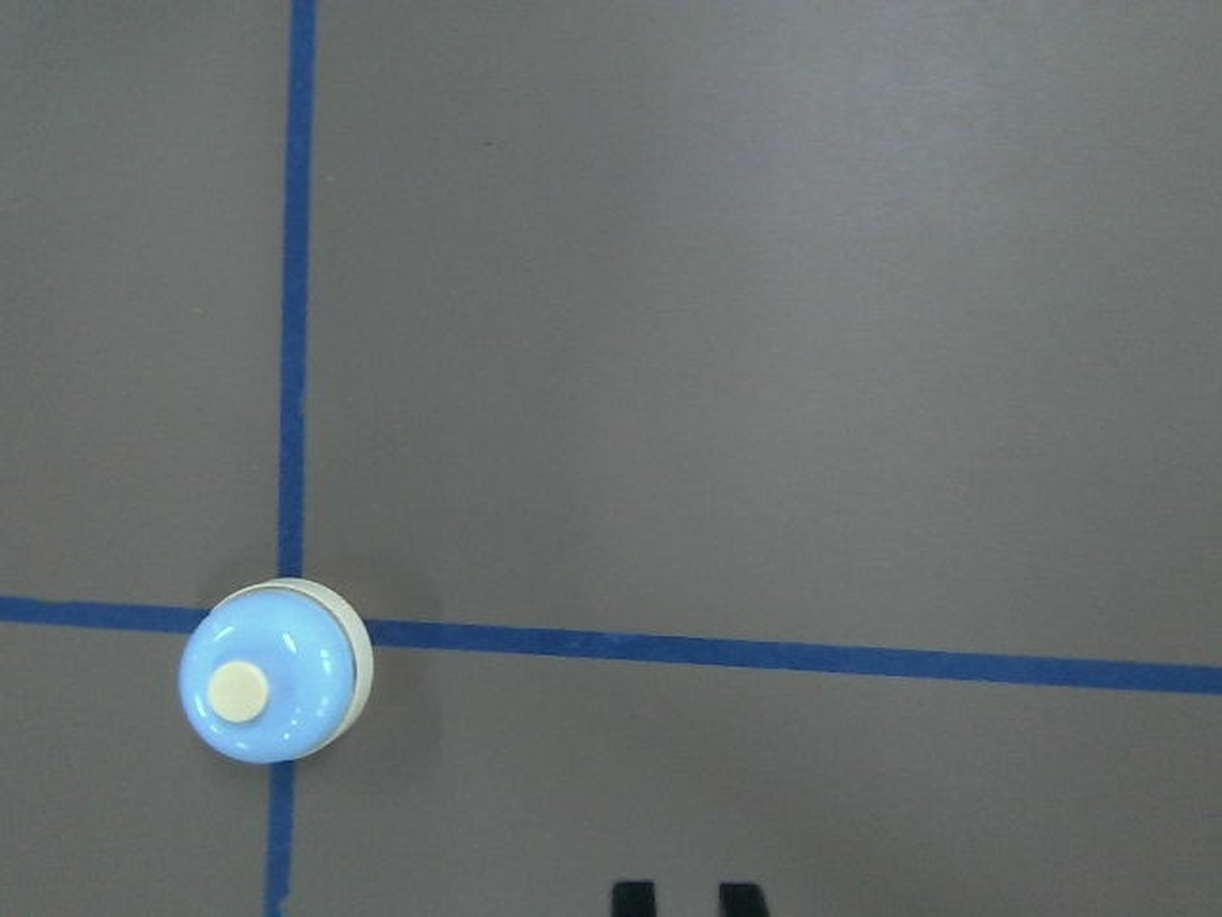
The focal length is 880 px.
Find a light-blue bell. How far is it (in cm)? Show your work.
Pixel: (277, 663)
Edges: (248, 589), (304, 756)
Size in the image = sqrt((304 - 248)^2 + (756 - 589)^2) = 176 px
Real size: about 6.1 cm
Depth = focal length * real size / size in the image = 880 * 6.1 / 176 = 30.5 cm
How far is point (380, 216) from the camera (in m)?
0.335
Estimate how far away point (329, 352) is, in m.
0.335
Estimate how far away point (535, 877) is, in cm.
32.4
